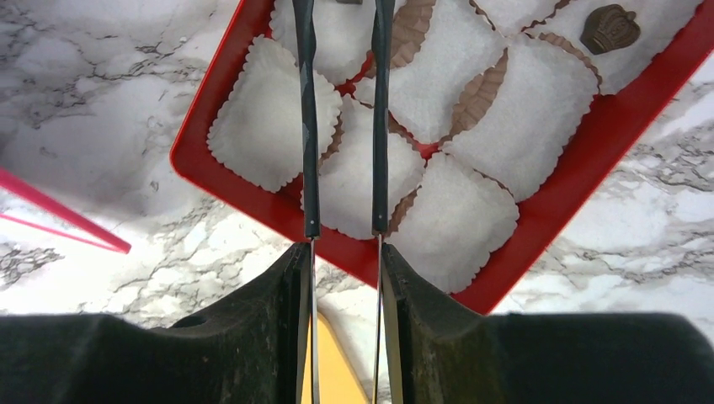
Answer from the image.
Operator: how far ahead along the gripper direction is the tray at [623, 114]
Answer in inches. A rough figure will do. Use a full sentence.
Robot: Projected onto the approach axis, the distance from the fingertips to the tray at [623, 114] comes to 3 inches.
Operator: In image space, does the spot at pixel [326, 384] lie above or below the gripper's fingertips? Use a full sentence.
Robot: The spot at pixel [326, 384] appears below the gripper's fingertips in the shot.
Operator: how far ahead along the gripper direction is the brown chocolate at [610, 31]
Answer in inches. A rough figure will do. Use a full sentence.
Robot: Projected onto the approach axis, the distance from the fingertips to the brown chocolate at [610, 31] comes to 5 inches.
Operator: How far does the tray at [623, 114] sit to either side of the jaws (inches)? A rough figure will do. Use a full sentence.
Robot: The arm's lateral step to align the jaws with the tray at [623, 114] is 6 inches to the right.
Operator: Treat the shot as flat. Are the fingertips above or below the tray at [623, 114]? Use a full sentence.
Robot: The fingertips appear below the tray at [623, 114] in the shot.
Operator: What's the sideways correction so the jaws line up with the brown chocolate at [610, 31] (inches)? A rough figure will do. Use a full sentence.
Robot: The lateral offset of the brown chocolate at [610, 31] from the gripper fingertips is 6 inches to the right.
